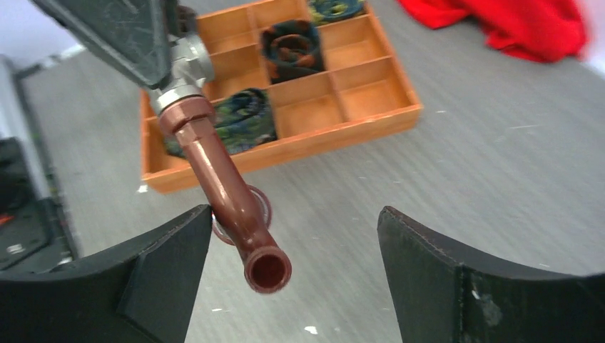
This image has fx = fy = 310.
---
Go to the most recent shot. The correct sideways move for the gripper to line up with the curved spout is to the left.
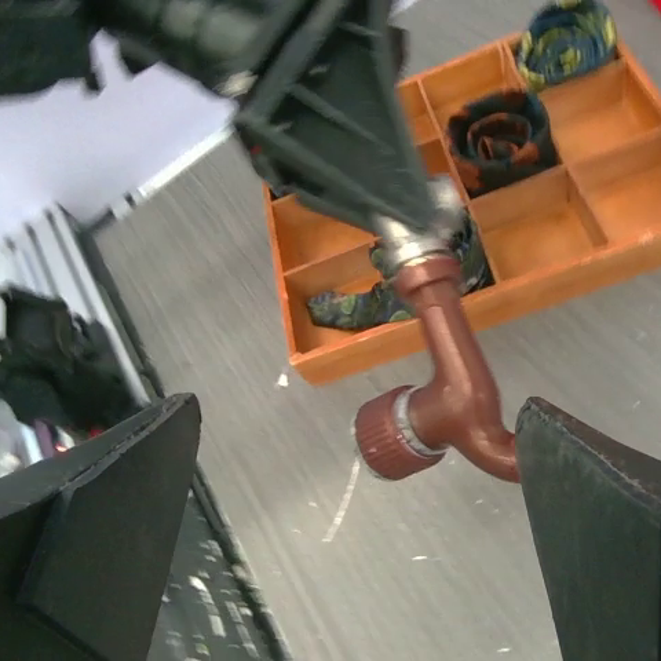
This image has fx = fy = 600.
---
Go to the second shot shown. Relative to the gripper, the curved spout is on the right.
